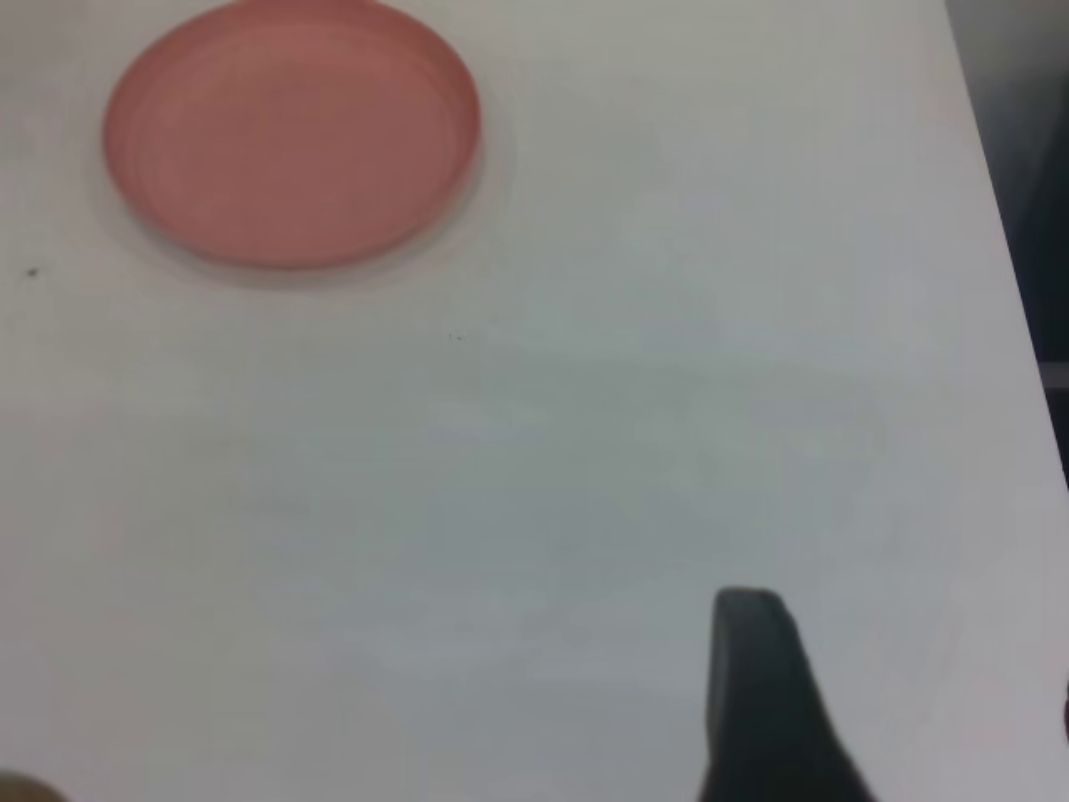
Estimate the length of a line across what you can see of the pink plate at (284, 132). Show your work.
Real size ≈ 20.3 cm
Edges: (104, 133), (478, 133)
Apparent size = 478 - 104 = 374 px
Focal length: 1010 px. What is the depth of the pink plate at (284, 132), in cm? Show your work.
Depth = focal length · real size / apparent size = 1010 · 20.3 / 374 = 54.8 cm
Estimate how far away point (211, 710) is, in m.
0.416
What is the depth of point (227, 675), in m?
0.423
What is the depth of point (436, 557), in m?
0.452
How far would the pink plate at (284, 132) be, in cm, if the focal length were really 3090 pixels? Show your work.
Depth = focal length · real size / apparent size = 3090 · 20.3 / 374 = 167.7 cm
